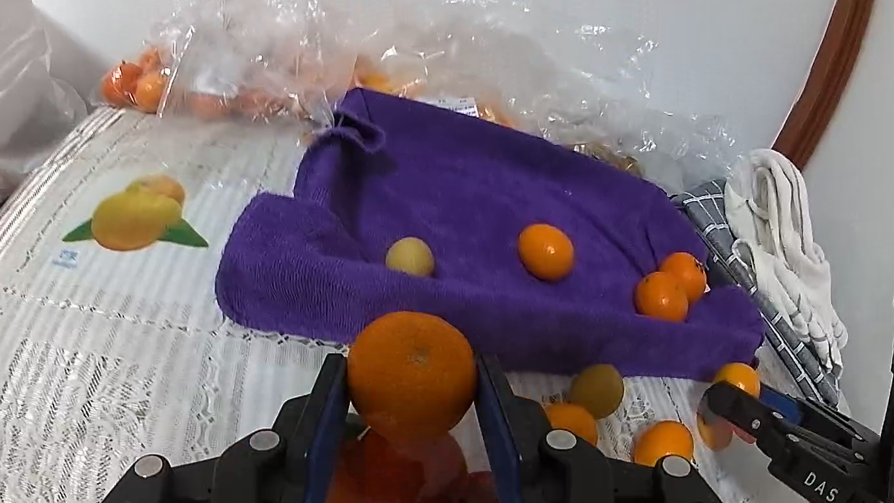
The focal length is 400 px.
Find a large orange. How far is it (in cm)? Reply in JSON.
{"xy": [411, 376], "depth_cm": 9.9}
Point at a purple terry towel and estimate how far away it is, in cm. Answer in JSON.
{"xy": [401, 167], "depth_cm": 28.2}
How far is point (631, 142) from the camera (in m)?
0.342
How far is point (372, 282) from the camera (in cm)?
15.1
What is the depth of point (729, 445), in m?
0.178
